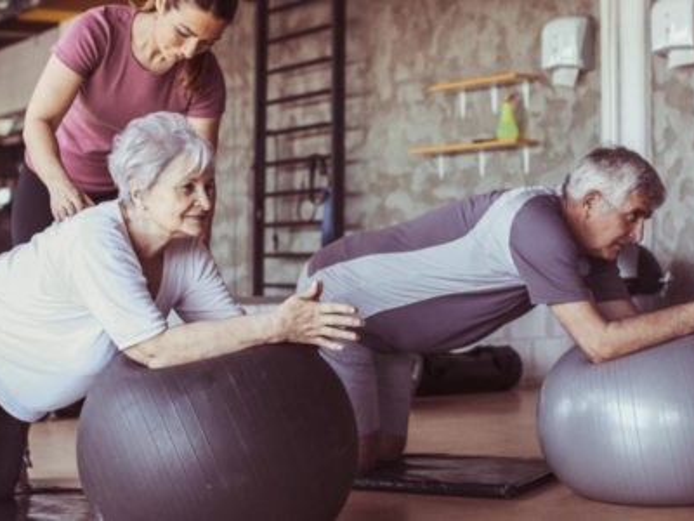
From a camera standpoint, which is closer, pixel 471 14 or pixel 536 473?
pixel 536 473

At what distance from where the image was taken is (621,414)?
2.71 metres

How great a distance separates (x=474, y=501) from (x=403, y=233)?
0.70 metres

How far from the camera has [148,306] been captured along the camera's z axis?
88.1 inches

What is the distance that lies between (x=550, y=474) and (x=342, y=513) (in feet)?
2.29

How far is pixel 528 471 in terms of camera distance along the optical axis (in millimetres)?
3233

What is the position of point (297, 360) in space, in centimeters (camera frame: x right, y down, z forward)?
(-9, 18, 227)

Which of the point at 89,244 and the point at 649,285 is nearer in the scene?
the point at 89,244

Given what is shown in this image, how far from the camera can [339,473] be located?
7.54ft

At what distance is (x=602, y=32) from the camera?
619 centimetres

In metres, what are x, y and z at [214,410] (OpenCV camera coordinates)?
(-0.23, 0.26, 2.16)

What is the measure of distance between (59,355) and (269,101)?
5.73 m

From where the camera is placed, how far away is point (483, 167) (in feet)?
22.3

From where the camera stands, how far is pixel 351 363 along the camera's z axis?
3.22 m

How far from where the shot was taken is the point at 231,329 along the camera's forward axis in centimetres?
224

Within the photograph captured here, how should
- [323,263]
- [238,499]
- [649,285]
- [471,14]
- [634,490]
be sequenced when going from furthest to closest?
[471,14], [649,285], [323,263], [634,490], [238,499]

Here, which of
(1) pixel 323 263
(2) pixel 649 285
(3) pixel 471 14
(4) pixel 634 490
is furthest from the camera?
(3) pixel 471 14

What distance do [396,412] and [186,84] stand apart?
115cm

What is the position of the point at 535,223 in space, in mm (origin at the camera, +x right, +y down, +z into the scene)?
(430, -85, 2819)

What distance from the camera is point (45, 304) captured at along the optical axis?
238cm

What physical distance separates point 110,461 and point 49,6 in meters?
6.84

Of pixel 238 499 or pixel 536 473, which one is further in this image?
pixel 536 473

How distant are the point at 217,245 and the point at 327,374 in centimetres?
624
